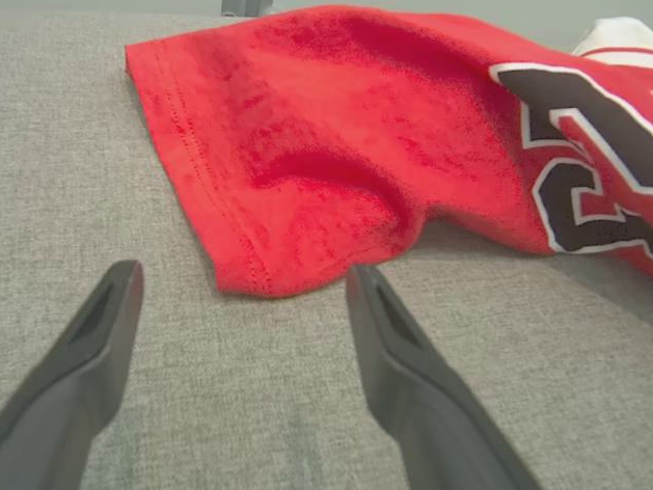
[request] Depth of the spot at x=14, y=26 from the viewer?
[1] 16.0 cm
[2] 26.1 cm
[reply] 2
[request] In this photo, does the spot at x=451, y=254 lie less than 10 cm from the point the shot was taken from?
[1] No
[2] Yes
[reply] 1
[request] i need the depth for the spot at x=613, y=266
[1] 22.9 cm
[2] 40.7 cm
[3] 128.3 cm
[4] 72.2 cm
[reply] 1
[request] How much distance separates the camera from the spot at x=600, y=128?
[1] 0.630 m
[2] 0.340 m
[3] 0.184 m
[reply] 3
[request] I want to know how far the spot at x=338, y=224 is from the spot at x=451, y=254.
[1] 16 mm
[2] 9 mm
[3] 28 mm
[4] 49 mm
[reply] 4
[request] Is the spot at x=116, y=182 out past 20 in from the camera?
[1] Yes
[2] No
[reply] 2
